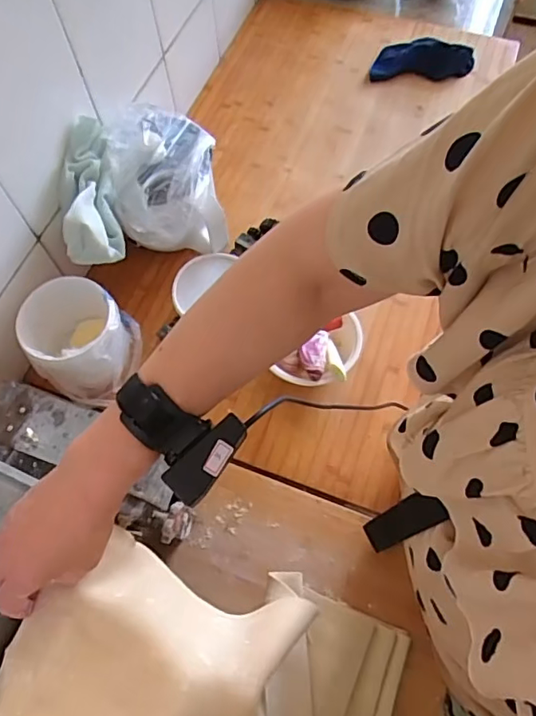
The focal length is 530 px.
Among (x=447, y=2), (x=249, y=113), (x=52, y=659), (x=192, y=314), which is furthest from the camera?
(x=447, y=2)

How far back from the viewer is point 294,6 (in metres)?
1.179

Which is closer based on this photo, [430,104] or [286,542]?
[286,542]

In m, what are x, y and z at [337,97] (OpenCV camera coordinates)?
(0.137, -0.512, 1.026)

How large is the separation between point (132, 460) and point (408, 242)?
0.233m

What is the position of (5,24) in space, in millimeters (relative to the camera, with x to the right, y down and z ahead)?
(-295, -376, 579)

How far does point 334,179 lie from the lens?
932mm

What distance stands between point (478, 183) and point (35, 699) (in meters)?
0.451

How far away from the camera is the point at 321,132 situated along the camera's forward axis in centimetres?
99.6

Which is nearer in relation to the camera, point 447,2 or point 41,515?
point 41,515

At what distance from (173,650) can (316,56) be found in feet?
3.640

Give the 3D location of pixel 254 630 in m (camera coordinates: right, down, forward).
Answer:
(-0.011, 0.221, 0.432)

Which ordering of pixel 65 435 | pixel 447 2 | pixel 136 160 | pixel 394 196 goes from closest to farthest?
pixel 394 196 → pixel 65 435 → pixel 136 160 → pixel 447 2

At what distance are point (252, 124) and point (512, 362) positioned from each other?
860 mm

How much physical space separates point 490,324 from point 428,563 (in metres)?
0.229

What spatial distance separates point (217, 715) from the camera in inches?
15.03

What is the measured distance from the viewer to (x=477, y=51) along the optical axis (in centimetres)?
106.7

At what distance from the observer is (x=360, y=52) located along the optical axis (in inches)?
43.07

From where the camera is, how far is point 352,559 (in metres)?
0.655

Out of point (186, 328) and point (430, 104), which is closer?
point (186, 328)

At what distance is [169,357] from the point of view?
0.367m

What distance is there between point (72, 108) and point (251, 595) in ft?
2.182

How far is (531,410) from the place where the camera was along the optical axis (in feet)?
0.883
